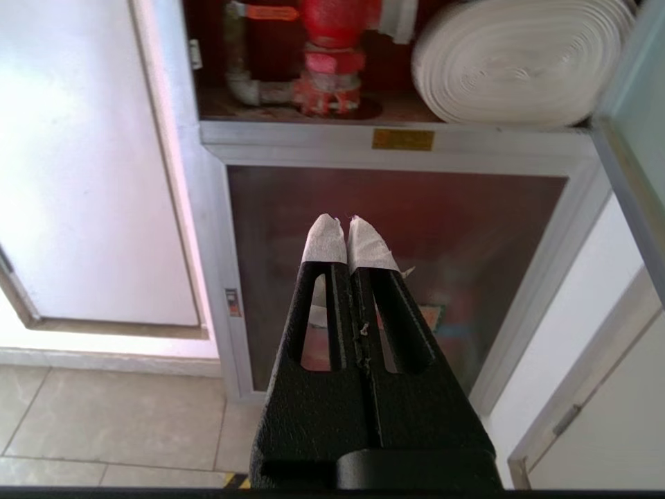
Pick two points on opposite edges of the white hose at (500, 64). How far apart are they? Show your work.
Real size ~ 27.9 cm
Edges: (413, 64), (615, 64)
Size in pixels = 615 - 413 = 202 px
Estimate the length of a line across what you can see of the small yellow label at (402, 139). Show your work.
Real size ~ 9.0 cm
Edges: (373, 138), (432, 140)
Size in pixels = sqrt((432 - 373)**2 + (140 - 138)**2) = 59 px
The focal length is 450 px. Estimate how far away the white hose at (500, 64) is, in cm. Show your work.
Distance = focal length * real size / size in pixels = 450 * 27.9 / 202 = 62.2 cm
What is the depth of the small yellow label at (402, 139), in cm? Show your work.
Distance = focal length * real size / size in pixels = 450 * 9.0 / 59 = 68.6 cm
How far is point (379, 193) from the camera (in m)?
0.755
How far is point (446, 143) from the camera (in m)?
0.681
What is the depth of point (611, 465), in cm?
75.1
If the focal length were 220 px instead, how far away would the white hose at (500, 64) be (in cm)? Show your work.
Distance = focal length * real size / size in pixels = 220 * 27.9 / 202 = 30.4 cm
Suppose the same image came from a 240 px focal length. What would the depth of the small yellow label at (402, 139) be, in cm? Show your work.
Distance = focal length * real size / size in pixels = 240 * 9.0 / 59 = 36.6 cm
